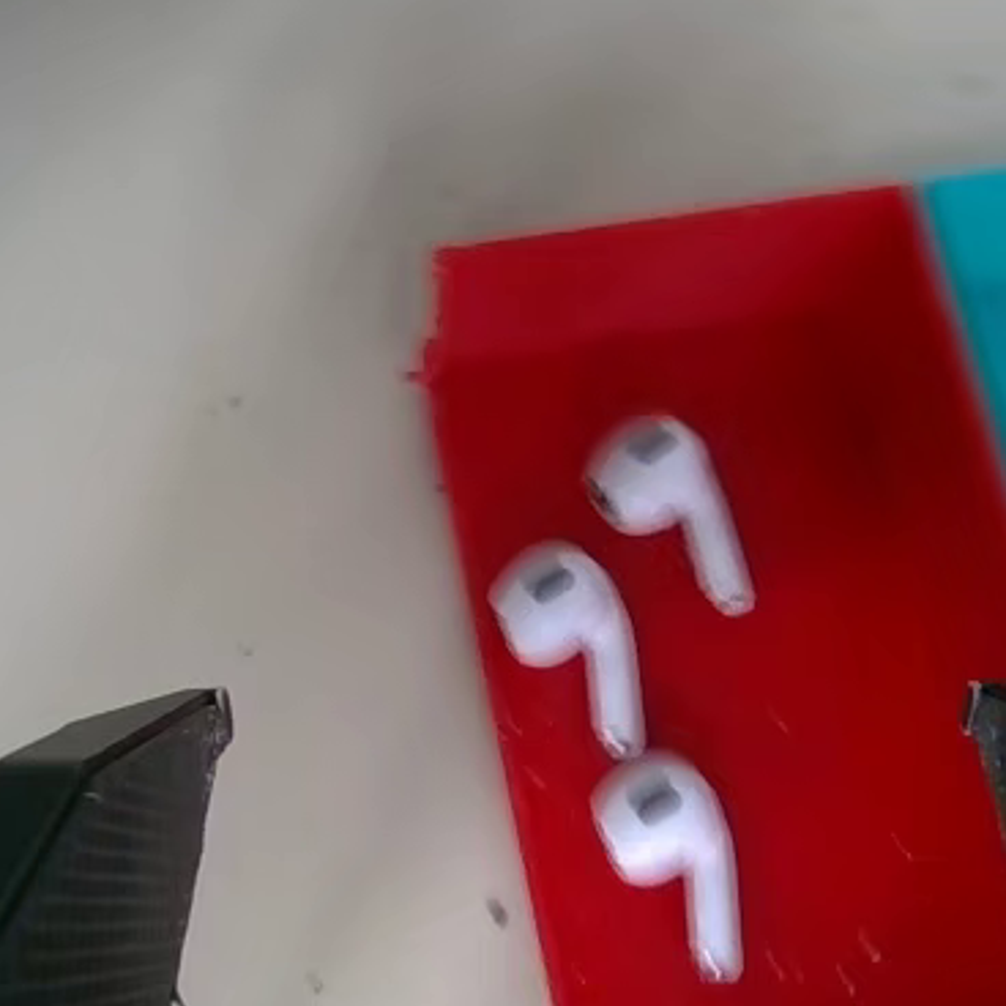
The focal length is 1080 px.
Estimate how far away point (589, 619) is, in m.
0.18
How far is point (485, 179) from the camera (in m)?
0.21
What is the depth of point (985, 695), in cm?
10.3
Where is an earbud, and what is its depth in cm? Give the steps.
Position in the image: (657, 810)
Endpoints: (636, 760), (724, 980)
Span in the image = √((724 - 636)² + (980 - 760)²) = 237 px
True span ≈ 3.7 cm
Distance = focal length · true span / span in the image = 1080 · 3.7 / 237 = 16.9 cm
